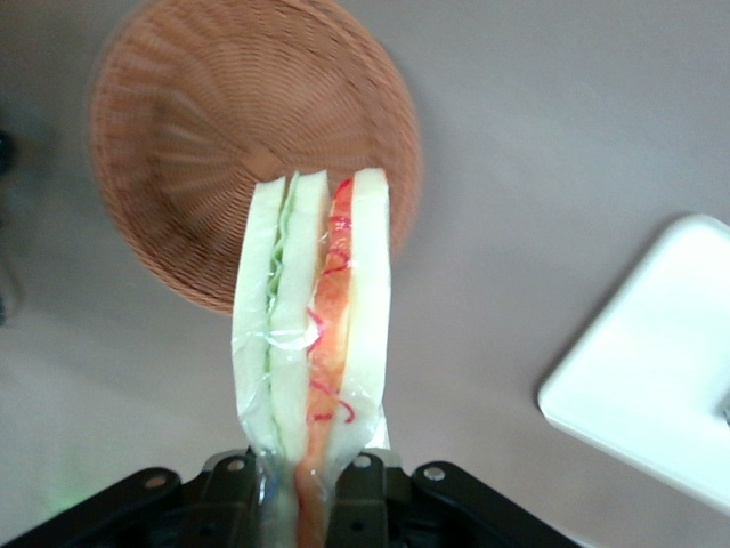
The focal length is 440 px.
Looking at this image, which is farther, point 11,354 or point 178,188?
point 11,354

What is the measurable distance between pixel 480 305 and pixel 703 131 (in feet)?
0.844

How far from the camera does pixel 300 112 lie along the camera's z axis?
0.405m

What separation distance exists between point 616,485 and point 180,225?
0.601 m

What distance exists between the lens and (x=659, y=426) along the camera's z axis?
514mm

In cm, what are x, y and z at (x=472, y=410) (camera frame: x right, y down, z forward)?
(12.5, 15.5, 52.5)

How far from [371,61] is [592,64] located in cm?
20.1

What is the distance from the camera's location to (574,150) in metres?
0.415

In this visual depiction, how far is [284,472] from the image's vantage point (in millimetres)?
120

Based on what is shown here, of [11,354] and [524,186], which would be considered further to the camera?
[11,354]

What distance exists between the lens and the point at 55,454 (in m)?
0.594

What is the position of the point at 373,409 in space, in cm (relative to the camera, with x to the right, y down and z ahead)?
(0.2, 3.7, 12.5)

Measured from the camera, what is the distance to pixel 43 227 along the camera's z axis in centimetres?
47.9

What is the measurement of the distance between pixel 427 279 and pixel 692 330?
0.290 m

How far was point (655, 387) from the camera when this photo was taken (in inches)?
19.54

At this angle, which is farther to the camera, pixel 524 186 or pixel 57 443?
pixel 57 443

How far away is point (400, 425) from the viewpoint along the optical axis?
21.21 inches
